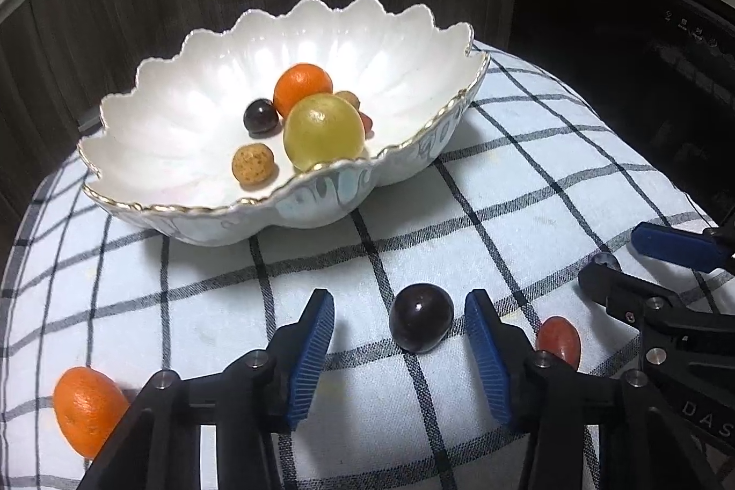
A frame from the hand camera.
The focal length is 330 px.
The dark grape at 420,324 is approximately 1 in in width.
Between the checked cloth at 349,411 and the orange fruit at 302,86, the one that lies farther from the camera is the orange fruit.
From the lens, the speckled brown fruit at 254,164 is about 7 in away.
